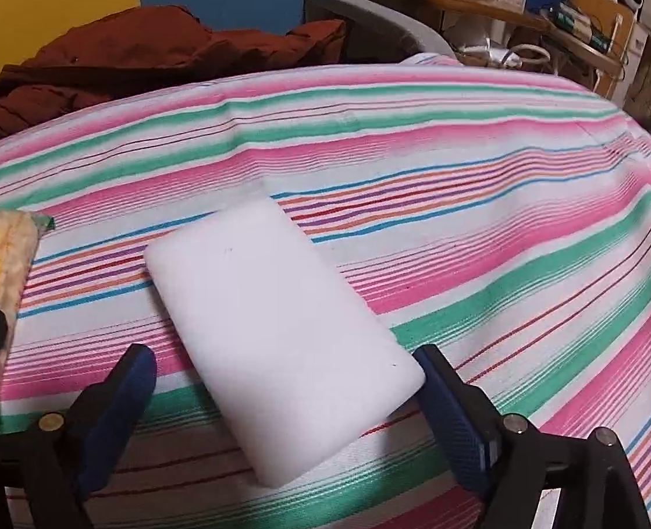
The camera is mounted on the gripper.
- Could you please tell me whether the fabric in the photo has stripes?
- Yes, it does.
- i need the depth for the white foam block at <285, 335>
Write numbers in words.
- Ten centimetres.
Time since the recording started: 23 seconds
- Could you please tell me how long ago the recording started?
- The recording started 23 seconds ago.
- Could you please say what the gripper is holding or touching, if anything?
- The gripper's jaws are open around the white block, and it doesn't appear to be gripping anything yet.
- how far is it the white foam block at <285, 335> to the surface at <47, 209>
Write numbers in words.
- Fifteen centimetres.
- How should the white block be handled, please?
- Please grip it gently by its sides, so that its surface isn't dented or marked.
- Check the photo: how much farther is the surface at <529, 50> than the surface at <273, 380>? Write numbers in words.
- Fifty-eight centimetres.
